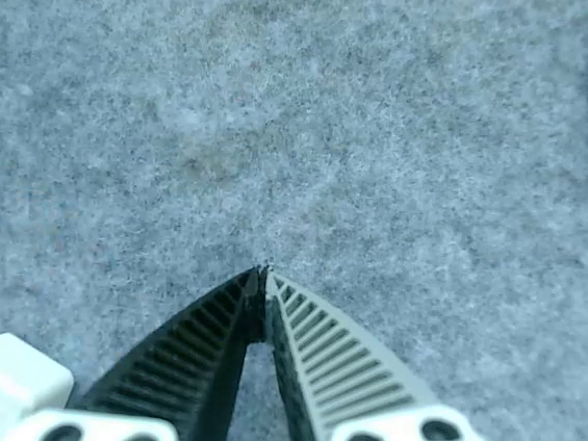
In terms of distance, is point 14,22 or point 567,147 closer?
point 567,147

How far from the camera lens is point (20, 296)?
143 mm

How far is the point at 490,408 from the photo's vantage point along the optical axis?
0.389 feet

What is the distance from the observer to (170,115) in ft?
0.442

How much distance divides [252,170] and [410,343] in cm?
6.2

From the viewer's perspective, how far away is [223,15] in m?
0.132

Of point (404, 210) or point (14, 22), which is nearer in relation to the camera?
point (404, 210)

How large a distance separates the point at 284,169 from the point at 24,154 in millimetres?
82

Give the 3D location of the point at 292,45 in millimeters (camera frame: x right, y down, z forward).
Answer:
(0, -48, 129)

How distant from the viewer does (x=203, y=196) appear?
0.133 meters

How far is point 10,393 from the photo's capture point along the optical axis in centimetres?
11.7

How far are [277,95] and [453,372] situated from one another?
0.086m

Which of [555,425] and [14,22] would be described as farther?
[14,22]

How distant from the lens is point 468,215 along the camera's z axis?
0.395ft

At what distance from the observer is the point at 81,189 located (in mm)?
139

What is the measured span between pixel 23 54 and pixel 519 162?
0.482 feet

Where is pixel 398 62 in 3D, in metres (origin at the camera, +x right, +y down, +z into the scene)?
(0.027, -0.041, 0.124)

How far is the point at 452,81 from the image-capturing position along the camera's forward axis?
0.400ft

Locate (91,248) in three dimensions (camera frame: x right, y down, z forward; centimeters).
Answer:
(-6.0, 0.8, 13.9)

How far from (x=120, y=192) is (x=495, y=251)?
0.104 meters

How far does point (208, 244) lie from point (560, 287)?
9.1 cm
